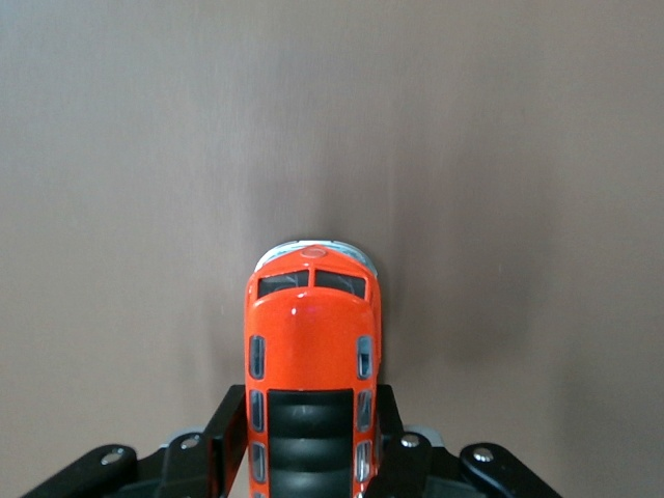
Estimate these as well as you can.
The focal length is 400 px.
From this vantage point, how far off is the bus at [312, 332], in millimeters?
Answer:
123 millimeters
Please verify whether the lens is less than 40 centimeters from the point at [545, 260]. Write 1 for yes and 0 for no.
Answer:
1
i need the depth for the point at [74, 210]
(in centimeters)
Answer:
15.9 centimeters
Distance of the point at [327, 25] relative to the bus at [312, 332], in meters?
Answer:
0.115 meters
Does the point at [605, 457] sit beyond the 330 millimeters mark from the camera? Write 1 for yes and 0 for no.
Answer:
0
